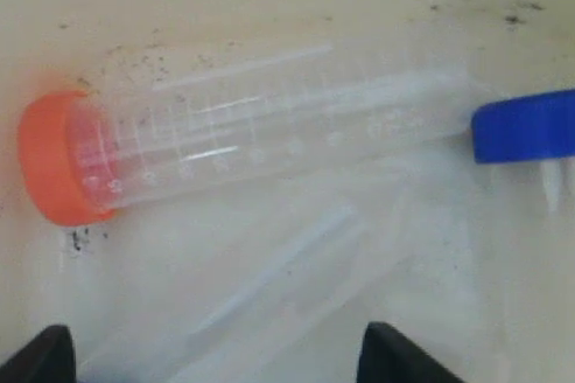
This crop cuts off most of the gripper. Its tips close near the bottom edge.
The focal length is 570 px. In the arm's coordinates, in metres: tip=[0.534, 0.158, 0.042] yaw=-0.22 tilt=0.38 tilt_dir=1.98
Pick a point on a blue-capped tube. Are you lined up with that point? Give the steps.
Blue-capped tube: pixel (233, 308)
Spot straight below the gripper: (248, 320)
Gap right in the image ≈ -0.004 m
Gap up in the image ≈ 0.003 m
Image right, in the arm's axes = (cos(yaw), sin(yaw)) = (cos(-0.22), sin(-0.22)) = (0.976, -0.218)
Image up, in the arm's axes = (-sin(yaw), cos(yaw)) = (0.218, 0.976)
Move = gap right * image right + gap up * image up = -0.004 * (0.976, -0.218) + 0.003 * (0.218, 0.976) = (-0.003, 0.004) m
Goal = tip + move = (0.534, 0.158) + (-0.003, 0.004) = (0.531, 0.162) m
Length of the move = sqrt((-0.003)^2 + 0.004^2) = 0.005 m
Lined up (within 0.02 m)? 0.005 < 0.02, so yes
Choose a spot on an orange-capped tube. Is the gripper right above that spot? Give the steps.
Orange-capped tube: pixel (245, 132)
Spot straight below the gripper: (248, 320)
Gap right in the image ≈ 0.000 m
Gap up in the image ≈ 0.051 m
Image right, in the arm's axes = (cos(yaw), sin(yaw)) = (cos(-0.22), sin(-0.22)) = (0.976, -0.218)
Image up, in the arm's axes = (-sin(yaw), cos(yaw)) = (0.218, 0.976)
Move = gap right * image right + gap up * image up = 0.000 * (0.976, -0.218) + 0.051 * (0.218, 0.976) = (0.011, 0.050) m
Goal = tip + move = (0.534, 0.158) + (0.011, 0.050) = (0.545, 0.208) m
Length of the move = sqrt(0.011^2 + 0.050^2) = 0.051 m
Lined up (within 0.02 m)? 0.051 >= 0.02, so no
